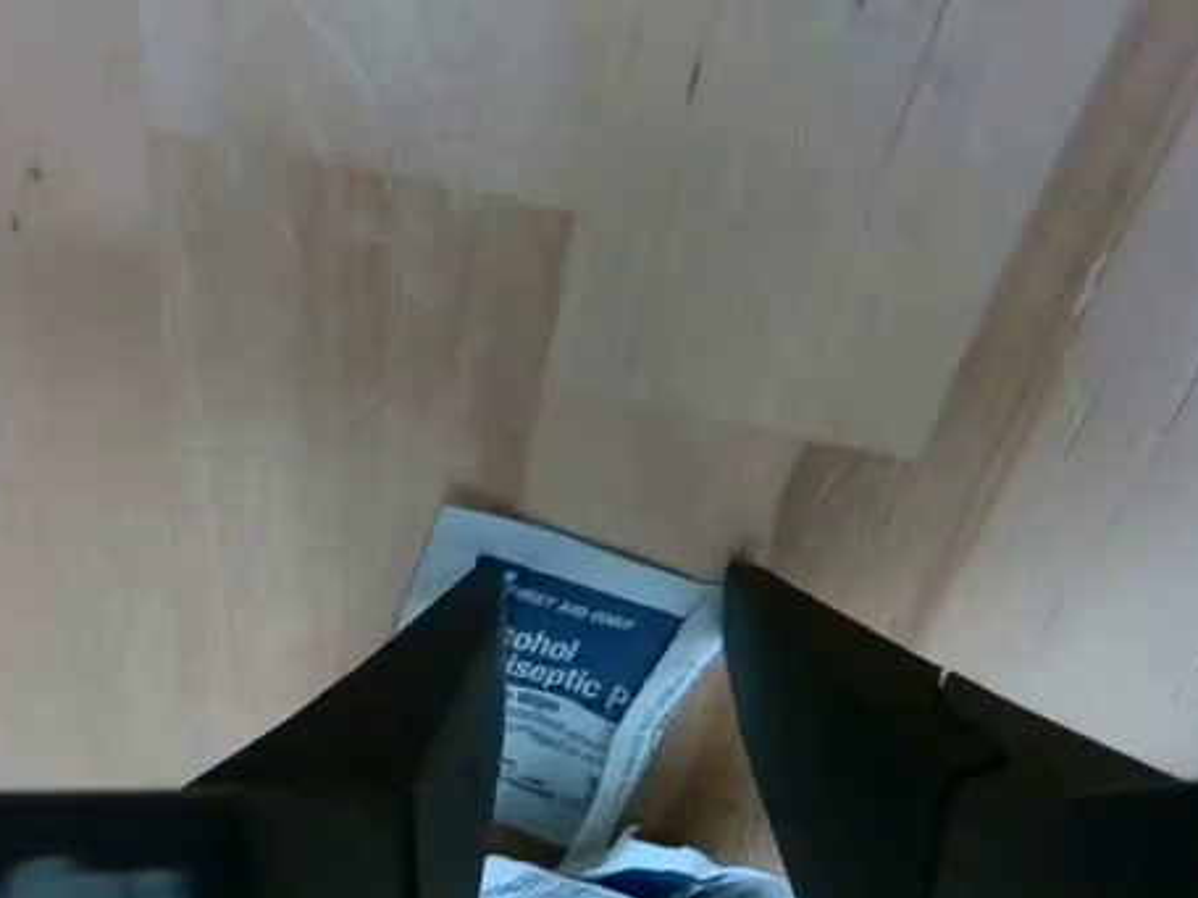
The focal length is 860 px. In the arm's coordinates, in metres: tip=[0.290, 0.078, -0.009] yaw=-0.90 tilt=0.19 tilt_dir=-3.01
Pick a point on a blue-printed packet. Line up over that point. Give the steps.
Blue-printed packet: pixel (566, 665)
Where the gripper would land: (638, 617)
Gap right in the picture ≈ -0.009 m
Gap up in the picture ≈ -0.007 m
Picture right, in the arm's axes = (cos(yaw), sin(yaw)) = (cos(-0.90), sin(-0.90)) = (0.622, -0.783)
Picture up, in the arm's axes = (-sin(yaw), cos(yaw)) = (0.783, 0.622)
Move = gap right * picture right + gap up * picture up = -0.009 * (0.622, -0.783) + (-0.007) * (0.783, 0.622) = (-0.011, 0.003) m
Goal = tip + move = (0.290, 0.078) + (-0.011, 0.003) = (0.279, 0.081) m
Length of the move = sqrt((-0.011)^2 + 0.003^2) = 0.011 m
Already lined up (within 0.02 m)? 0.011 < 0.02, so yes
